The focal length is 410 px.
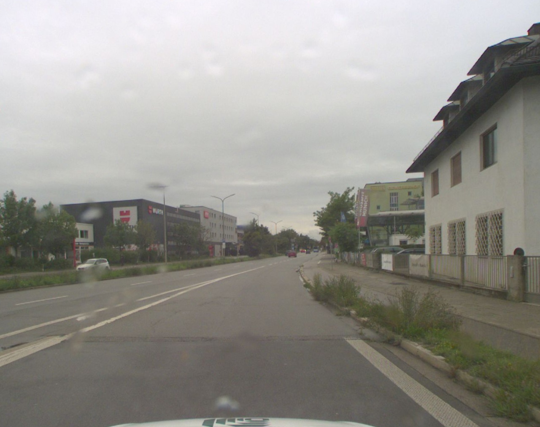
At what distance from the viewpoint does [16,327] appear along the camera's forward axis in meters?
8.75

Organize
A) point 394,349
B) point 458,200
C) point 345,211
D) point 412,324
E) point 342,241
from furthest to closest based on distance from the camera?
1. point 345,211
2. point 342,241
3. point 458,200
4. point 412,324
5. point 394,349

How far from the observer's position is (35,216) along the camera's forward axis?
43468mm

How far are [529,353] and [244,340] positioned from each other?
4.28 m

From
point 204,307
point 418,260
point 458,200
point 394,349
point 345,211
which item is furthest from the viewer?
point 345,211

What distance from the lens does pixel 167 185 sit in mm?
40814

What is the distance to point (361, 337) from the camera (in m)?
7.64

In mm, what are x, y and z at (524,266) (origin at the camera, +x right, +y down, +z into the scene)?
(6517, 1404, 11197)

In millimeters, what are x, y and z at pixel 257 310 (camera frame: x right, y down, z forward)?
(-410, 2793, 11646)

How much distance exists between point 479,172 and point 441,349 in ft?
42.7

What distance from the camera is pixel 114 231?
2514 inches

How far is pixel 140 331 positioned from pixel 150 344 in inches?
59.3

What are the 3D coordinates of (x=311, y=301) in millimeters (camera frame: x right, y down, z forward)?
(1380, 3056, 14220)

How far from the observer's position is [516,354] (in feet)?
17.7

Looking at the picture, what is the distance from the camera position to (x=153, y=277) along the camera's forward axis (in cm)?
2803

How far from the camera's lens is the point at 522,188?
13.5 metres

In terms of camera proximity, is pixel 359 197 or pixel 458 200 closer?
pixel 458 200

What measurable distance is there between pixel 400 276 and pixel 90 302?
1514 cm

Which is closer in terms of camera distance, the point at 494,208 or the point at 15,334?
the point at 15,334

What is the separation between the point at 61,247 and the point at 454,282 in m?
48.4

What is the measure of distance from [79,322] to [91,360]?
4.16 meters

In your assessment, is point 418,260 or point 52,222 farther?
point 52,222

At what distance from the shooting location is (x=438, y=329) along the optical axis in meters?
7.19
